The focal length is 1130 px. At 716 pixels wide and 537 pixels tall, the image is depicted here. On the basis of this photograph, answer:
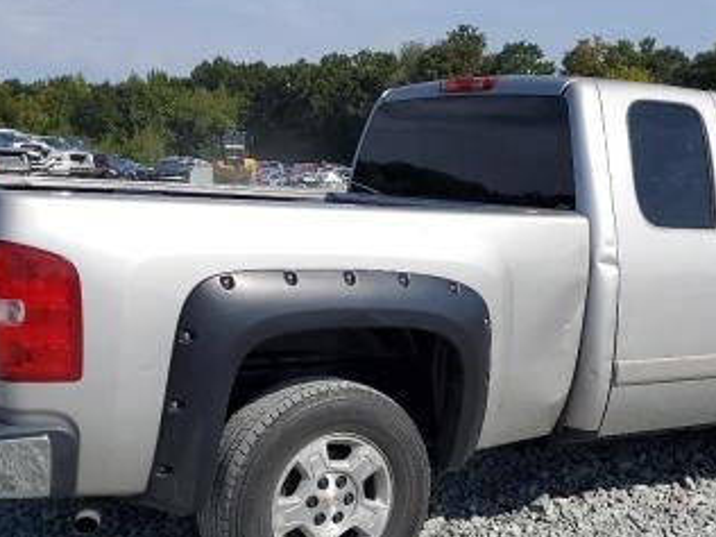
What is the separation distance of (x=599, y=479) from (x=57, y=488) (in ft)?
9.26

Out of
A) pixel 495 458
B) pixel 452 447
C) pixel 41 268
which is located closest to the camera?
pixel 41 268

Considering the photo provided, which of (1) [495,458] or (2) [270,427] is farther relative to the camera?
(1) [495,458]

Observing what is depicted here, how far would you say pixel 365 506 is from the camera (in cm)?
380

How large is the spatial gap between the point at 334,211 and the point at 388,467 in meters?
0.88

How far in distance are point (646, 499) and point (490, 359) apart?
4.90 feet

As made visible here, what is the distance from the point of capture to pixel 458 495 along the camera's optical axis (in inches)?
199

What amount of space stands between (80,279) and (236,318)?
1.57ft

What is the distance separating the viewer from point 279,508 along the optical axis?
3653 mm

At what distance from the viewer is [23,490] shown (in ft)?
10.8

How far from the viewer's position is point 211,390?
3.45m

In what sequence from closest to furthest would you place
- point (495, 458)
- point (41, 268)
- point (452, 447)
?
1. point (41, 268)
2. point (452, 447)
3. point (495, 458)

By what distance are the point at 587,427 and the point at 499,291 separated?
771 mm

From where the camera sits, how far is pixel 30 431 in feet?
10.7

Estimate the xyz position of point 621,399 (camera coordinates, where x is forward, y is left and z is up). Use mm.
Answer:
(4412, -1046, -520)

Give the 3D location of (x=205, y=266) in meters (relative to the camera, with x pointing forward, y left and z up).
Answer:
(3.43, 0.46, 0.00)

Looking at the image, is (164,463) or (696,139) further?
(696,139)

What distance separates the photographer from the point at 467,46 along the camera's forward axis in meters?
78.1

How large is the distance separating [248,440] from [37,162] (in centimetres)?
2793

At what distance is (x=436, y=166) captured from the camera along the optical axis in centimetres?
517

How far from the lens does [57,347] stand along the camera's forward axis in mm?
3276

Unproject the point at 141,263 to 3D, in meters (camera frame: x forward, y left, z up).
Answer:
(3.33, 0.63, 0.01)

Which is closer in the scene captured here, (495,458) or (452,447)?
(452,447)
